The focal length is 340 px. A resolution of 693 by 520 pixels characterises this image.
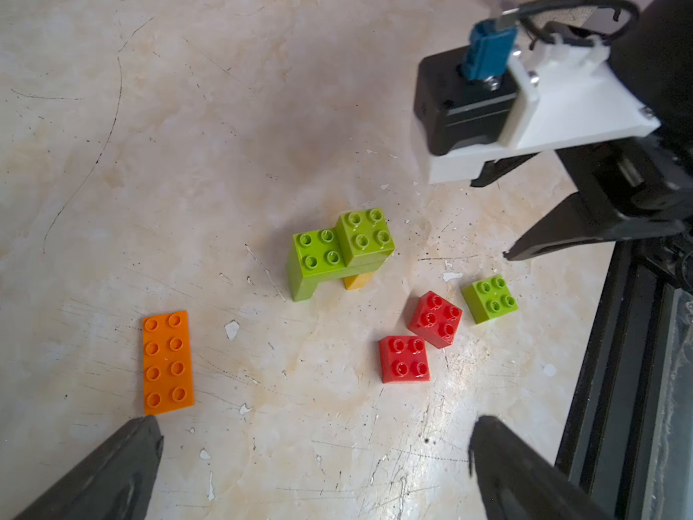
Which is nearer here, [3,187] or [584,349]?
[3,187]

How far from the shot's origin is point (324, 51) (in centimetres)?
40.6

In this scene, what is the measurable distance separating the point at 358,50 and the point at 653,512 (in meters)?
0.497

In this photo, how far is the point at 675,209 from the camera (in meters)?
0.161

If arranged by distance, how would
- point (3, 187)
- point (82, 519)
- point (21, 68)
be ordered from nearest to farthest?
point (82, 519) < point (3, 187) < point (21, 68)

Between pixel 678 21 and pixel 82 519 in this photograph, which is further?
pixel 678 21

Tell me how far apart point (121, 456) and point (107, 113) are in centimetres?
33.4

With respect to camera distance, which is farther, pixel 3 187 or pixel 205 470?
pixel 3 187

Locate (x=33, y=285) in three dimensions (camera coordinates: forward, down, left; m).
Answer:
(0.231, 0.019, 0.236)

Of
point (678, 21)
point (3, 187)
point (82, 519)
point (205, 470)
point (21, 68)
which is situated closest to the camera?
point (82, 519)

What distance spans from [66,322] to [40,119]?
0.619 ft

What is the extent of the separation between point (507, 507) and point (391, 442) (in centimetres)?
18.8

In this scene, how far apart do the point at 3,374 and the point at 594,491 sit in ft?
1.438

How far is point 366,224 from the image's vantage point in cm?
23.8

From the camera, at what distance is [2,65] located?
0.287 meters

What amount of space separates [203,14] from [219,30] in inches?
1.30

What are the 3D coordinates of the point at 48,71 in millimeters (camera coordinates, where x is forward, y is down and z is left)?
(297, -176, 298)

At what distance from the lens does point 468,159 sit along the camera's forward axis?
5.82 inches

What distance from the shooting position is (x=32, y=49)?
0.302 m

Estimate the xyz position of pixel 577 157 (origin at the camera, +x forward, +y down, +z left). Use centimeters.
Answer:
(17.5, -4.7, -11.0)

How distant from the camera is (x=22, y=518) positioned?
56 mm

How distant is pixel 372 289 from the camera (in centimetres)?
30.4

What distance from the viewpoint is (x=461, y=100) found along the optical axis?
0.134m
